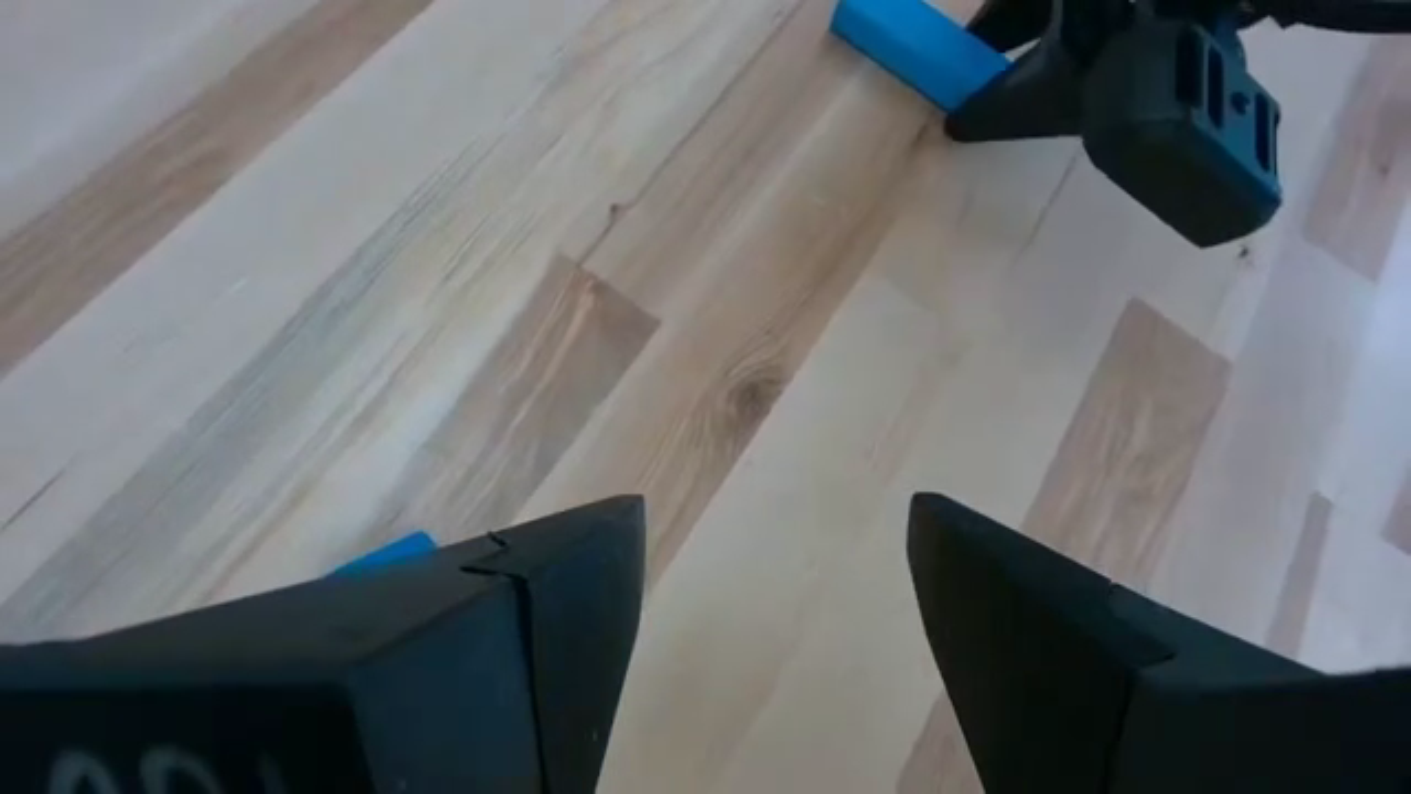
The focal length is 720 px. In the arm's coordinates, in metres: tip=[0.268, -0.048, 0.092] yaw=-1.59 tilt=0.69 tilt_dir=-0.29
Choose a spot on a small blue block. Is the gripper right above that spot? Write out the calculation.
Small blue block: pixel (905, 34)
Where the gripper would land: (674, 578)
Gap right in the picture ≈ 0.079 m
Gap up in the picture ≈ 0.193 m
Picture right, in the arm's axes = (cos(yaw), sin(yaw)) = (cos(-1.59), sin(-1.59)) = (-0.019, -1.000)
Picture up, in the arm's axes = (-sin(yaw), cos(yaw)) = (1.000, -0.019)
Move = gap right * picture right + gap up * picture up = 0.079 * (-0.019, -1.000) + 0.193 * (1.000, -0.019) = (0.191, -0.083) m
Target = tip + move = (0.268, -0.048) + (0.191, -0.083) = (0.459, -0.131) m
Length of the move = sqrt(0.191^2 + (-0.083)^2) = 0.208 m
Lined up (within 0.02 m)? 0.208 >= 0.02, so no
